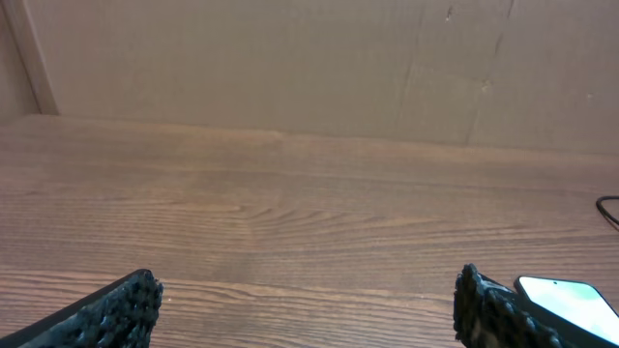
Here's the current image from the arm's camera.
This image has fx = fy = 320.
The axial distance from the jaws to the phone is 14.5 centimetres.
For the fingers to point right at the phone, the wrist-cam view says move down.
